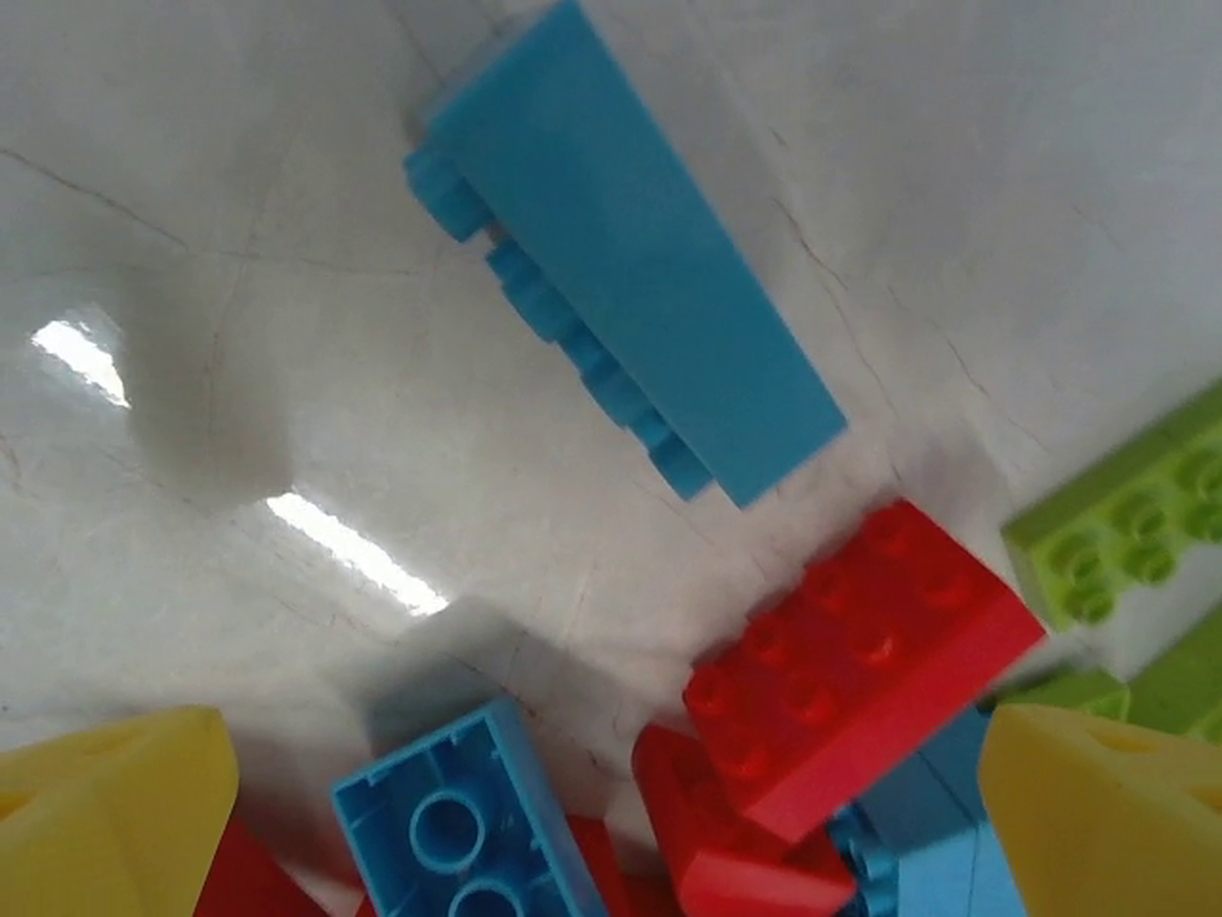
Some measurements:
The light blue lego at [455, 831] is where the lime green lego at [1117, 526] has to end up. Which way does it move, left or right? Answer: Left.
What vertical direction in the picture is the light blue lego at [455, 831] from the red lego at [898, 629], up or down? Answer: Down.
Which way across the photo must the light blue lego at [455, 831] be dragged so that it reaches the red lego at [898, 629]? Answer right or left. Answer: Right.
